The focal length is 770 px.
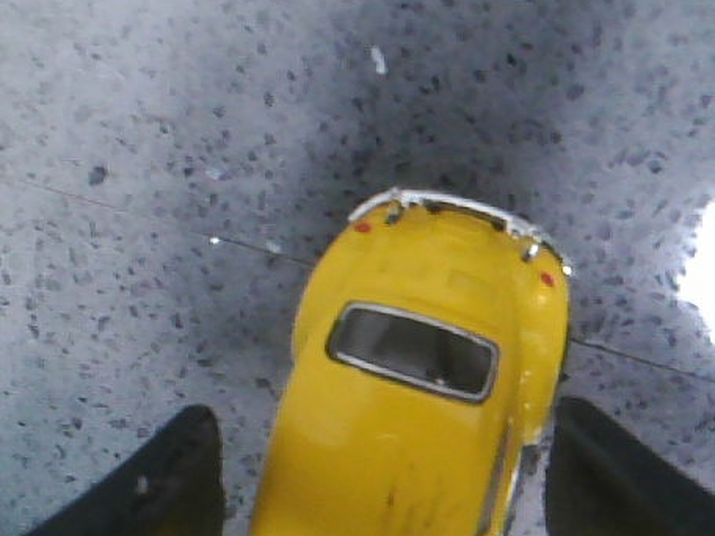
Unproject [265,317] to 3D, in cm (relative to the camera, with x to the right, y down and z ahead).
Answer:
(-1.8, 1.0, 15.2)

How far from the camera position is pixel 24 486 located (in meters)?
0.170

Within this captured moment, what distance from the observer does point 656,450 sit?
135mm

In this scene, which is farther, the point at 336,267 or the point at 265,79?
the point at 265,79

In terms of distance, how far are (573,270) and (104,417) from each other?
10.0cm

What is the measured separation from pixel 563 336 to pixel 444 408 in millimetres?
26

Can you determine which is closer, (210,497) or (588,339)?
(210,497)

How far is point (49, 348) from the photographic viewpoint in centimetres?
16.5

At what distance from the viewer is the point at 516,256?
0.123 metres

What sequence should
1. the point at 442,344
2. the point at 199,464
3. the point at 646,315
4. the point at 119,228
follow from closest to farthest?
the point at 199,464 → the point at 442,344 → the point at 646,315 → the point at 119,228

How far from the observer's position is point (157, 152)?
15.4 cm

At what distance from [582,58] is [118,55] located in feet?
0.290

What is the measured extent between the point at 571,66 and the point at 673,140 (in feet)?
0.070

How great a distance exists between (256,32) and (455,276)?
0.064 metres

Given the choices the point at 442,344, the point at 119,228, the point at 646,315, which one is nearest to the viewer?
the point at 442,344

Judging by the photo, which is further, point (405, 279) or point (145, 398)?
point (145, 398)

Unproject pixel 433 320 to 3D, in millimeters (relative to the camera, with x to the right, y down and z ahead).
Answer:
(11, 8, 114)

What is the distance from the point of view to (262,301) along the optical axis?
15.1cm

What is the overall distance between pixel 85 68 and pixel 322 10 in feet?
0.164

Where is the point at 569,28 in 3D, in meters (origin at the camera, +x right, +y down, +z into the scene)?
(0.036, -0.041, 0.132)

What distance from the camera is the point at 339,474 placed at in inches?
4.28

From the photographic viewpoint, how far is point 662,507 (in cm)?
8.4

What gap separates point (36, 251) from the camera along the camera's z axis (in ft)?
0.535
